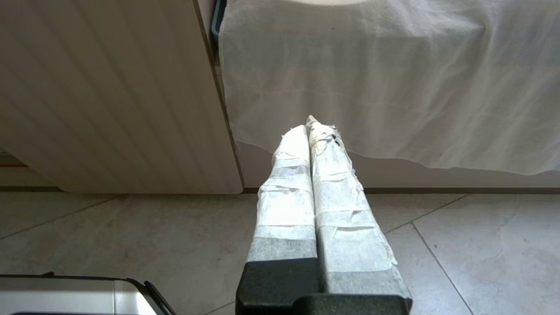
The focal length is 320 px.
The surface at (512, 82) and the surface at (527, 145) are 16.8 centimeters apart.
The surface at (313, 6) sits 34.7 centimeters from the camera.
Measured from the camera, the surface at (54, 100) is 44.2 centimeters away.
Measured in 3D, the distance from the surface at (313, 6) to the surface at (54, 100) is 37.6 centimeters.
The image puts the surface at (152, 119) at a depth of 48.1 centimeters.
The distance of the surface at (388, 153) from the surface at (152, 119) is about 39.4 centimeters.
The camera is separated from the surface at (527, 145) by 52.2 centimeters.
